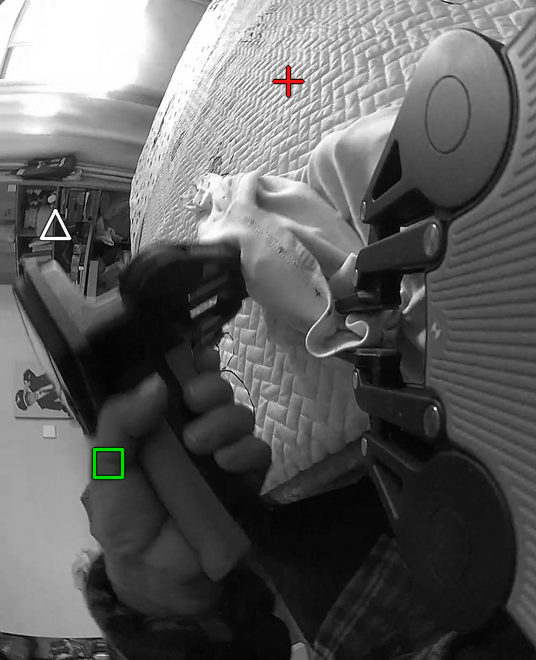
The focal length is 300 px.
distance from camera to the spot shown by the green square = 11.5 cm
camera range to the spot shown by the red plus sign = 28.5 cm
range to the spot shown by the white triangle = 186.8 cm
